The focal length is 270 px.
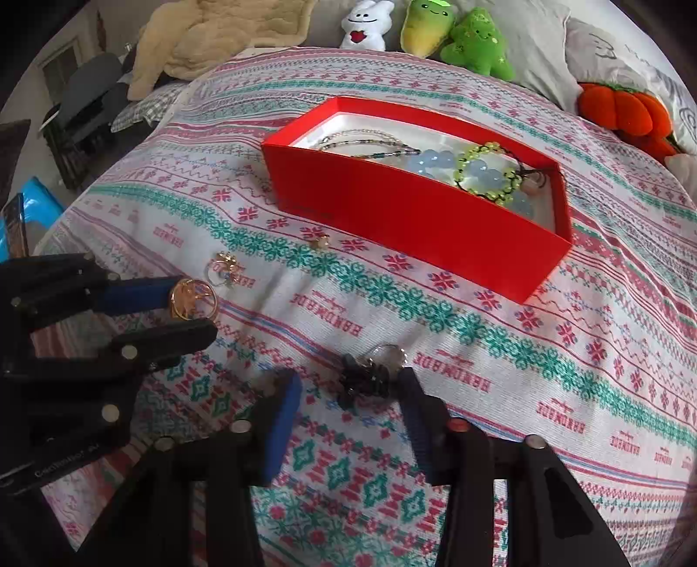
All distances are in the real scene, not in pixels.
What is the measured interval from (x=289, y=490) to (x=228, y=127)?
346 mm

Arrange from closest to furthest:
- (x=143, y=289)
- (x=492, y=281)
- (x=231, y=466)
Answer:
1. (x=231, y=466)
2. (x=143, y=289)
3. (x=492, y=281)

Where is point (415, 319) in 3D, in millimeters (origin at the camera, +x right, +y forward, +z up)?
(34, 136, -6)

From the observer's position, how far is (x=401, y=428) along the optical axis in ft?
0.359

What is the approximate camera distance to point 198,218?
0.543 ft

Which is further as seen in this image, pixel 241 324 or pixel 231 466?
pixel 241 324

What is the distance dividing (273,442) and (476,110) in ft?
1.245

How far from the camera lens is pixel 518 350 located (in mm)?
123

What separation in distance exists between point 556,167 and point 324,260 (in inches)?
6.73

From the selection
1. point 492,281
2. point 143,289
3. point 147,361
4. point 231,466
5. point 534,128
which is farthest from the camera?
point 534,128

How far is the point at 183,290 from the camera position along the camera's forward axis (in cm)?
12.2

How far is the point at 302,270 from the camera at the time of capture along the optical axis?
5.96 inches

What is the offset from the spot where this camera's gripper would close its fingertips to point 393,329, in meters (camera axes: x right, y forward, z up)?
(0.021, 0.005, 0.025)

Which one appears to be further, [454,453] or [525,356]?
[525,356]

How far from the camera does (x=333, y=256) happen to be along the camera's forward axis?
15.4cm

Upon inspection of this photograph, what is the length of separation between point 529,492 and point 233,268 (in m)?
0.180

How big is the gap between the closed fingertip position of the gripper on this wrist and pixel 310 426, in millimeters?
31

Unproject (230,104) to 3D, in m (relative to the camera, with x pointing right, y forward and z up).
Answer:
(-0.176, 0.282, 0.297)

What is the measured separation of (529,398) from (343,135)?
206 millimetres

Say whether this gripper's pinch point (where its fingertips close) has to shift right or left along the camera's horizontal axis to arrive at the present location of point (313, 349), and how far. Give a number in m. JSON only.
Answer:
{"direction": "left", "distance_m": 0.019}

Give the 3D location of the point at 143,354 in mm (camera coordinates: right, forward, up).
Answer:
(-82, 83, -19)

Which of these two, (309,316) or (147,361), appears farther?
(309,316)

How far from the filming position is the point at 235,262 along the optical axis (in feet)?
0.523

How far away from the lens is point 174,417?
10.7 centimetres

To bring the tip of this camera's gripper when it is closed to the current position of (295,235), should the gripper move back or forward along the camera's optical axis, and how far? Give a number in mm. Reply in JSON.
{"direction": "forward", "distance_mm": 36}

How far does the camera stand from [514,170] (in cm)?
13.5

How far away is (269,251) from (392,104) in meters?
0.143
